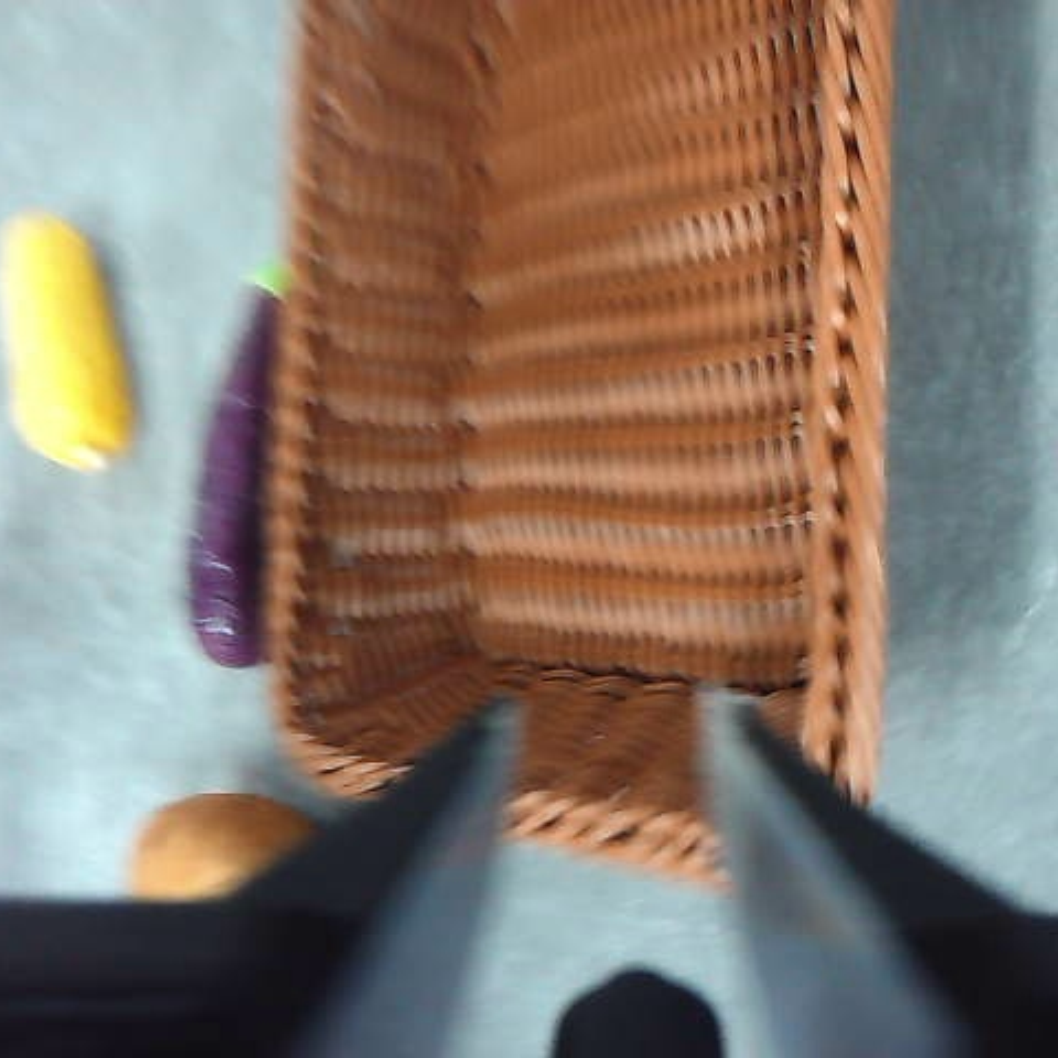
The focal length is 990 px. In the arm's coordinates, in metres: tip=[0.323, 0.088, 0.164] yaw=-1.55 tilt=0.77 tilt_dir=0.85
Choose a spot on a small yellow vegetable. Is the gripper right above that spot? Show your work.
Small yellow vegetable: at (71, 408)
Where the gripper would land: (986, 708)
Offset right in the picture ≈ -0.385 m
Offset up in the picture ≈ 0.117 m
Picture right, in the arm's axes = (cos(yaw), sin(yaw)) = (cos(-1.55), sin(-1.55)) = (0.021, -1.000)
Picture up, in the arm's axes = (-sin(yaw), cos(yaw)) = (1.000, 0.021)
Move = offset right × picture right + offset up × picture up = -0.385 × (0.021, -1.000) + 0.117 × (1.000, 0.021) = (0.109, 0.387) m
New position = tip + move = (0.323, 0.088) + (0.109, 0.387) = (0.432, 0.475) m
Length of the move = √(0.109² + 0.387²) = 0.402 m
Lined up (within 0.02 m)? 0.402 ≥ 0.02, so no
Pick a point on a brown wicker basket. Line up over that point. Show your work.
Brown wicker basket: at (576, 463)
Where the gripper would land: (986, 708)
Offset right in the picture ≈ -0.113 m
Offset up in the picture ≈ 0.069 m
Picture right, in the arm's axes = (cos(yaw), sin(yaw)) = (cos(-1.55), sin(-1.55)) = (0.021, -1.000)
Picture up, in the arm's axes = (-sin(yaw), cos(yaw)) = (1.000, 0.021)
Move = offset right × picture right + offset up × picture up = -0.113 × (0.021, -1.000) + 0.069 × (1.000, 0.021) = (0.067, 0.114) m
New position = tip + move = (0.323, 0.088) + (0.067, 0.114) = (0.390, 0.202) m
Length of the move = √(0.067² + 0.114²) = 0.132 m
Lined up already (within 0.02 m)? 0.132 ≥ 0.02, so no
